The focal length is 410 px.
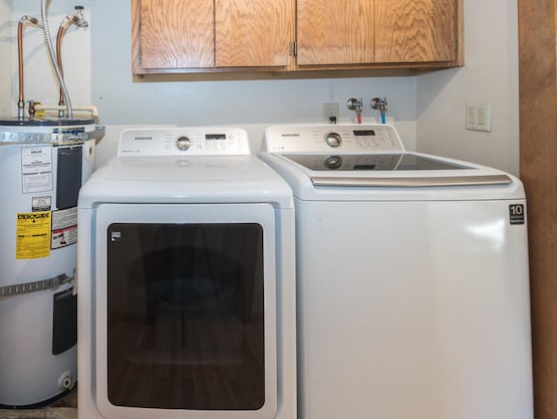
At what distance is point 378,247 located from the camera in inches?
43.4

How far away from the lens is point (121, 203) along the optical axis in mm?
1110

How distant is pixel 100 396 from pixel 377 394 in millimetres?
756

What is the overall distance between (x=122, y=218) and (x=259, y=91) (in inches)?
47.6

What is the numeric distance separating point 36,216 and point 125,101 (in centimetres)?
76

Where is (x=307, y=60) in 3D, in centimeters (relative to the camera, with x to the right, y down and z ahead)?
(12, -62, 171)

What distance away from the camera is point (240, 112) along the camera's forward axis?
82.8 inches

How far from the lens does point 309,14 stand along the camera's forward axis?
1.68 meters

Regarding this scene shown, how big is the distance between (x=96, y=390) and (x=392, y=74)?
6.13 feet

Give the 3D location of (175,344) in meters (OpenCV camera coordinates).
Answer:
(-0.28, 0.36, 1.13)

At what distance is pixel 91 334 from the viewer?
1141 millimetres

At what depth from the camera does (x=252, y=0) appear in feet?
5.50

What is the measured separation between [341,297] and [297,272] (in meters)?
0.14

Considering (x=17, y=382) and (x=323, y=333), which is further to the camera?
(x=17, y=382)

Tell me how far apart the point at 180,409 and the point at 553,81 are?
1.37 metres

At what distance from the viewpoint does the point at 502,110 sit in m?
1.40

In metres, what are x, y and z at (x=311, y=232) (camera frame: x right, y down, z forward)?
(0.09, 0.06, 1.11)

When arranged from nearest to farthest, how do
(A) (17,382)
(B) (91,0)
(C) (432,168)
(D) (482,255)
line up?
(D) (482,255) < (C) (432,168) < (A) (17,382) < (B) (91,0)

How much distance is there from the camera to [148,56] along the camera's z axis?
5.57 ft

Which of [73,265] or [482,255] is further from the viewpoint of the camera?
[73,265]

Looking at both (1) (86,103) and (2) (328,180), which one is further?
(1) (86,103)

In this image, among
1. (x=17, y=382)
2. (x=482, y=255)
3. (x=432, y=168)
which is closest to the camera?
(x=482, y=255)

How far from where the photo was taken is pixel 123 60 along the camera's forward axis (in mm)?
2046
